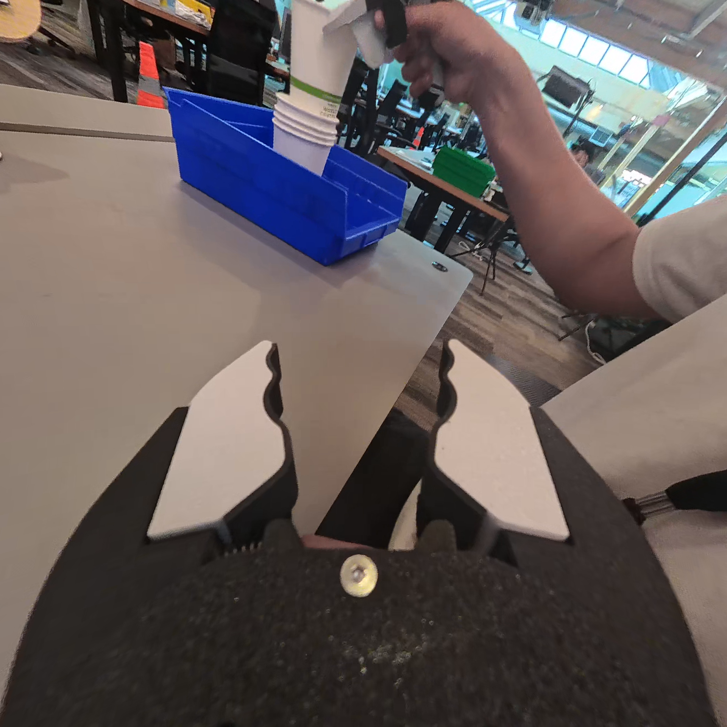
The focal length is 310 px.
What's the z-distance of pixel 305,47 from the camera? Round it.
Answer:
About 0.36 m
Which sits closer to the camera, pixel 224,621 or pixel 414,289, in this frame?
Answer:
Pixel 224,621
I'm trying to tell which is farther from the camera, pixel 226,319 or pixel 5,571.
Answer:
Pixel 226,319
How far back from the lens is pixel 148,239? Round it.
Answer:
About 0.32 m
Give me the range from the camera to pixel 697,73. Round it.
Answer:
About 4.12 m
Give an estimate of the distance between pixel 305,47 and pixel 414,289. Round it.
Answer:
About 0.32 m
